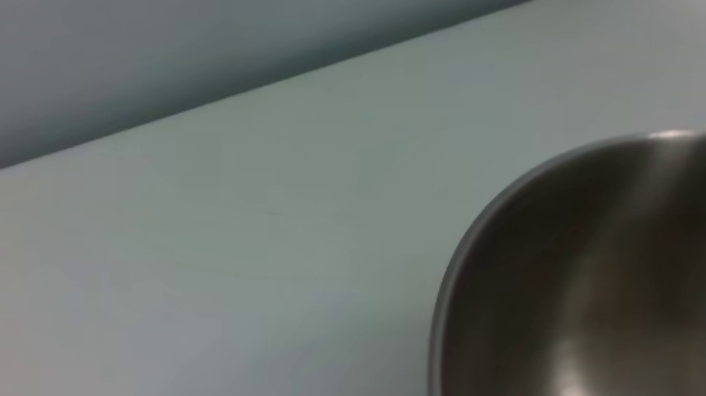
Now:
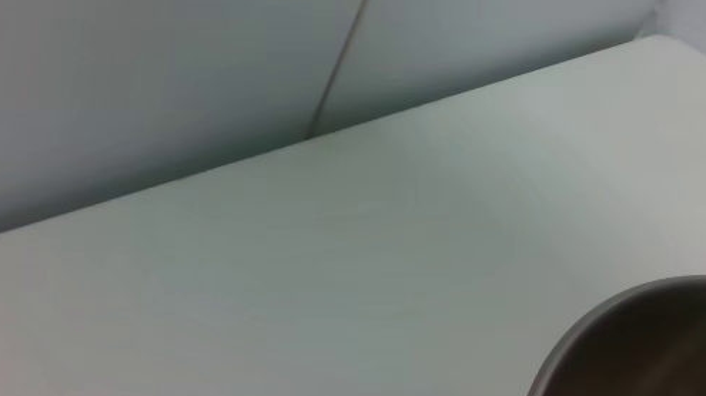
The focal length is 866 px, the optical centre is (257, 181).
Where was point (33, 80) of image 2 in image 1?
out of view
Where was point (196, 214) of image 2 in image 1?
[464, 55]
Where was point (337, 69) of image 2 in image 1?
out of view
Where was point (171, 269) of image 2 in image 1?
[449, 100]
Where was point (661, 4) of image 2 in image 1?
out of view
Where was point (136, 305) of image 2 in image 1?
[424, 126]
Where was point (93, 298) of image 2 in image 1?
[388, 121]
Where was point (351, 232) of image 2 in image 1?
[609, 69]
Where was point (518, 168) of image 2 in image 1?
out of view
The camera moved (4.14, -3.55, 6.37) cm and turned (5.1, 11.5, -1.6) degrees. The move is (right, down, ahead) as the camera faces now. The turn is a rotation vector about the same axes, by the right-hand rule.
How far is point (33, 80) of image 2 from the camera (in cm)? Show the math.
In image 1: out of view, so can't triangulate
Estimated depth ≈ 30.9 cm
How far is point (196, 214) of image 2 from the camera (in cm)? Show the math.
In image 1: (464, 55)
Lens distortion: small
With the camera's turn undone = (464, 55) rotated by (-5.1, -11.5, 1.6) degrees = (288, 139)
Shift in x = 288 − 196 = 92 px
Pixels from centre = 288 − 257 = 31 px
Depth = (focal length × move right − pixels from centre × move ahead) ÷ shift = (866 × 4.14 − 31 × 6.37) ÷ 92 = (3585.24 − 197.47) ÷ 92 = 3387.77 ÷ 92 = 36.8 cm
